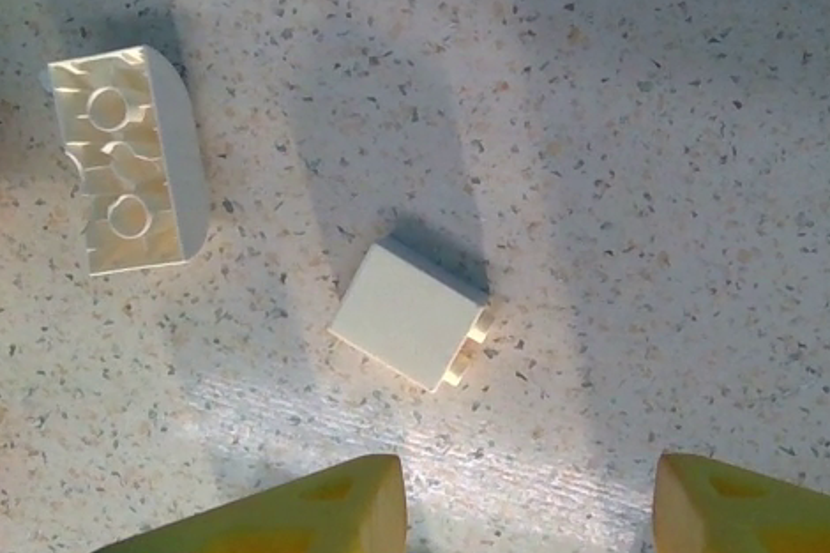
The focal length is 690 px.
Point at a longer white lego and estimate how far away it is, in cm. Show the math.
Pixel: (126, 161)
Endpoints: (112, 52), (154, 267)
Apparent size = sqrt((154 - 112)^2 + (267 - 52)^2) = 219 px
True size: about 6.3 cm
Depth = focal length * true size / apparent size = 690 * 6.3 / 219 = 19.8 cm
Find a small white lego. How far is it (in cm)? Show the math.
Pixel: (410, 313)
Endpoints: (351, 281), (461, 345)
Apparent size = sqrt((461 - 351)^2 + (345 - 281)^2) = 127 px
True size: about 3.8 cm
Depth = focal length * true size / apparent size = 690 * 3.8 / 127 = 20.6 cm
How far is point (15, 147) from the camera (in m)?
0.229
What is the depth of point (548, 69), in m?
0.208
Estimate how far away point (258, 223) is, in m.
0.223
